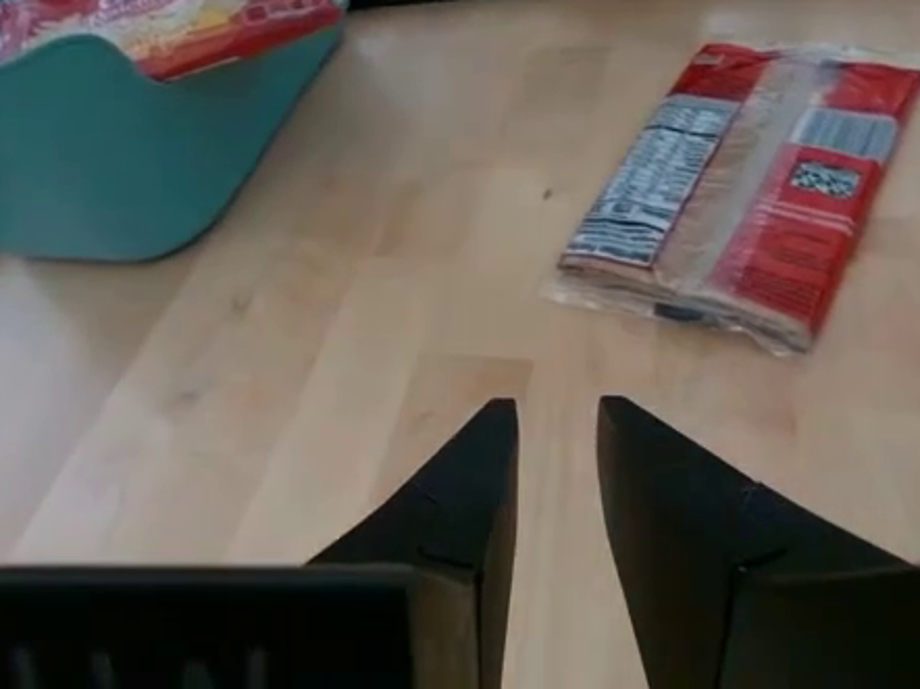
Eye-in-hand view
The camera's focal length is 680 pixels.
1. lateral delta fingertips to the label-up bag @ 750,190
right 3.7 inches
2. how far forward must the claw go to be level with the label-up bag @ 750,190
7.1 inches
